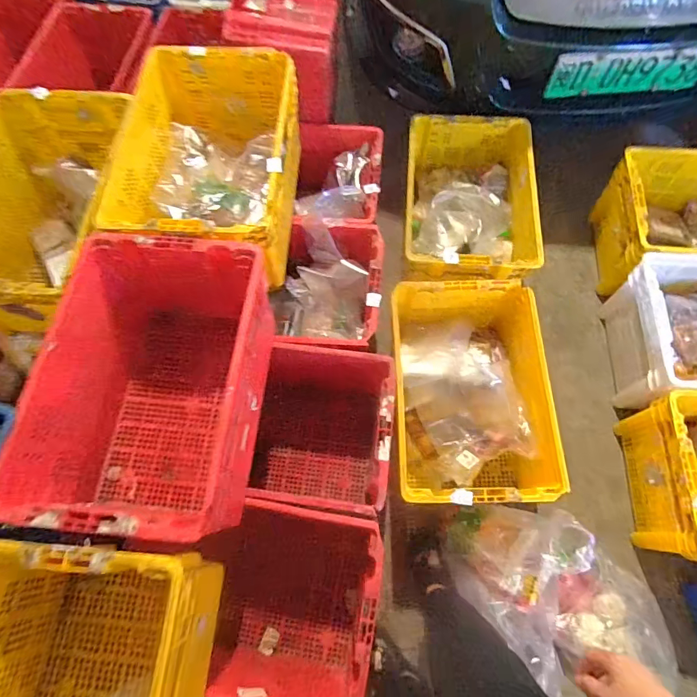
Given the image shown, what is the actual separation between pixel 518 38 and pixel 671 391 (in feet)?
3.585

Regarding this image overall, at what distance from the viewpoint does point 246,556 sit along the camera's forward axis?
125.5 cm

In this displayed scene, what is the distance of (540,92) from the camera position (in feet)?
4.534

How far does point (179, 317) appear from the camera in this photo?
1070 millimetres

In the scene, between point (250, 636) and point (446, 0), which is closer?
point (250, 636)

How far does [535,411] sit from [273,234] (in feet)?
2.692

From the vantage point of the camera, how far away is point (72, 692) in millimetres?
852

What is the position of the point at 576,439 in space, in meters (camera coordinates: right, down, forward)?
(0.740, 0.296, 1.386)

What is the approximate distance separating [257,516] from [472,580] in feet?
2.085

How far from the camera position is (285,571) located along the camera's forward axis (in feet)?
4.127

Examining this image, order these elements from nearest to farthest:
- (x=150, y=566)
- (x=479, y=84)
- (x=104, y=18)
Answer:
(x=150, y=566)
(x=479, y=84)
(x=104, y=18)

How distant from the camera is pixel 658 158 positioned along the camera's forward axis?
1409 millimetres

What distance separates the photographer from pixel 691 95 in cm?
139.2

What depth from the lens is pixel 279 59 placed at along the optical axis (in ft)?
3.596

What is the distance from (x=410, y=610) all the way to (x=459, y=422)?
20.63 inches

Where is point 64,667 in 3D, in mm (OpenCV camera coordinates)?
(-574, 646, 866)

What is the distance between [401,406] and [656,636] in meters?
0.830

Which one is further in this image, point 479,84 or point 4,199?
point 479,84

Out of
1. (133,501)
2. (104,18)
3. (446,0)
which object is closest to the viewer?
(133,501)

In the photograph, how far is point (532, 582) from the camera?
1.060 meters

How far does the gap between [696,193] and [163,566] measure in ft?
6.154

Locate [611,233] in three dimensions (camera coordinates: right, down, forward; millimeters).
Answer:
(874, -383, 1424)
